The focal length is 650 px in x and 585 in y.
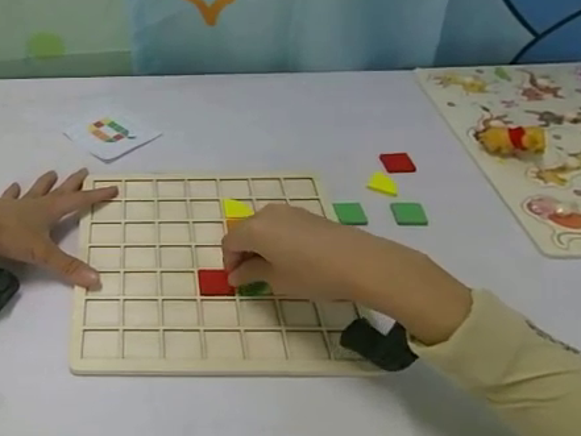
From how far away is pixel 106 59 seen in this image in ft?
2.43

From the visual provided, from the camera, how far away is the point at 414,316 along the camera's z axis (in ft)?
1.41

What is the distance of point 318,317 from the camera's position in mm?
520

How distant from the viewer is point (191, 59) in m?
0.76

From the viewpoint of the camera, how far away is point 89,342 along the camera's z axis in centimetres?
46.9

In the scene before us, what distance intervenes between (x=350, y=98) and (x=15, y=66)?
0.39 metres

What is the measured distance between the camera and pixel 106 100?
695 mm

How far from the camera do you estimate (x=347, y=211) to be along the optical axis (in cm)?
60.3

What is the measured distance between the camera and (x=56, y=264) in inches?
19.36

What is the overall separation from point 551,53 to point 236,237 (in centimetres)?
54.0

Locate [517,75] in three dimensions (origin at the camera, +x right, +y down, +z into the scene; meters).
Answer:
(0.240, -0.178, 0.800)

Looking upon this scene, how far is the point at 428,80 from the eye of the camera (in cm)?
76.9

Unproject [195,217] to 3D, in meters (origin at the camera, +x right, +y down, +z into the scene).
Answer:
(-0.081, 0.001, 0.577)

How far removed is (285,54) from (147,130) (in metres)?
0.20

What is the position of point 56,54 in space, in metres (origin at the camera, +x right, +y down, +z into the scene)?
(-0.270, -0.216, 0.725)
